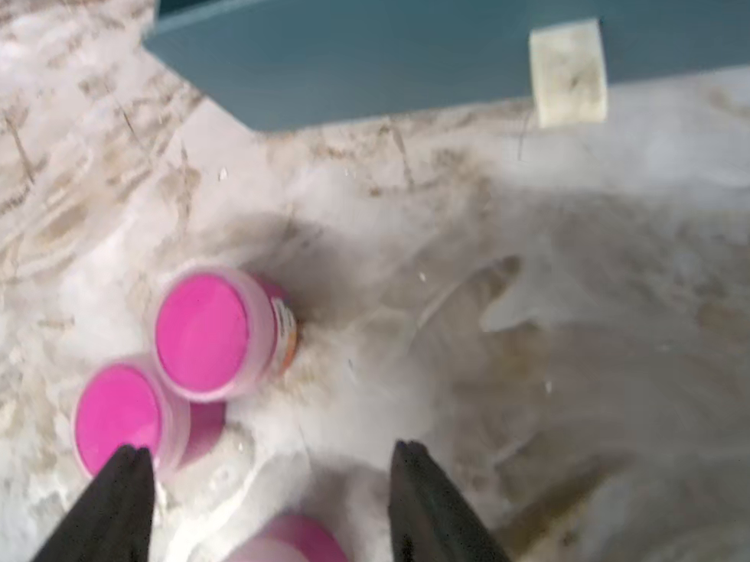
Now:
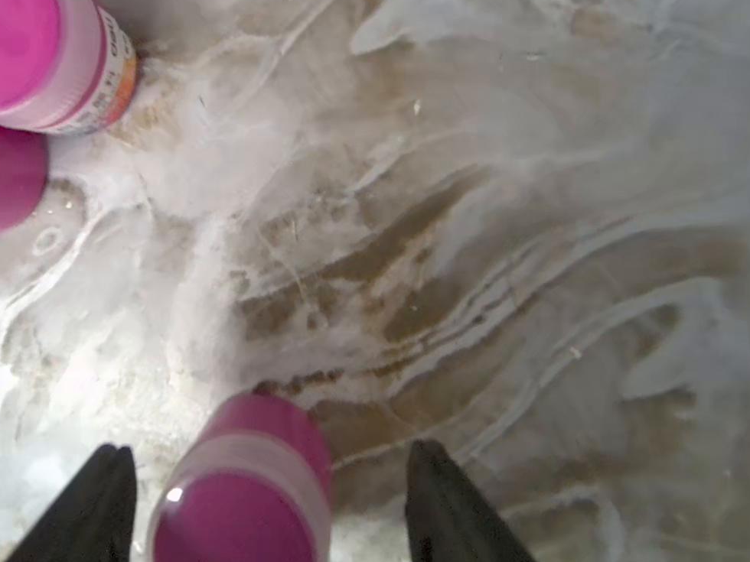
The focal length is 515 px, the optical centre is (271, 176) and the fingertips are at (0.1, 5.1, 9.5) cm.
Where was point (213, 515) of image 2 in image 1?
out of view
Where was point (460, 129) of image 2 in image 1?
[594, 412]
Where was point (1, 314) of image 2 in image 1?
[183, 540]
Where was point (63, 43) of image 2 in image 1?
[249, 341]
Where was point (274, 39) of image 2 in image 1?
[411, 314]
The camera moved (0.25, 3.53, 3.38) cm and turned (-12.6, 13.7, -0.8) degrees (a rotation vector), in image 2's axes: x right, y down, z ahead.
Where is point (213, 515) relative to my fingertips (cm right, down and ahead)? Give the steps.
Same point in image 1: out of view, so can't triangulate
Estimated depth ≈ 8.5 cm
Right of the camera ≈ -1.0 cm
Down from the camera ≈ 5.2 cm
From the fingertips = (right, down, depth) − fingertips = (-1.0, 5.2, 8.5) − (0.1, 5.1, 9.5) = (-1.1, 0.1, -1.0) cm
Between the fingers? yes
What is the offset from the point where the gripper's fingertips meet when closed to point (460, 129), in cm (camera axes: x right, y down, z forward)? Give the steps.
Same point in image 1: (594, 412)
Lens distortion: small, but non-square pixels can throw off triangulation
Estimated depth ≈ 12.1 cm
Right of the camera = (x − centre x) × depth ÷ focal length = (460 − 271) × 12.1 ÷ 515 = 4.4 cm
Down from the camera = (y − centre y) × depth ÷ focal length = (129 − 176) × 12.1 ÷ 515 = -1.1 cm
From the fingertips = (right, down, depth) − fingertips = (4.4, -1.1, 12.1) − (0.1, 5.1, 9.5) = (4.3, -6.2, 2.6) cm
Between the fingers? no
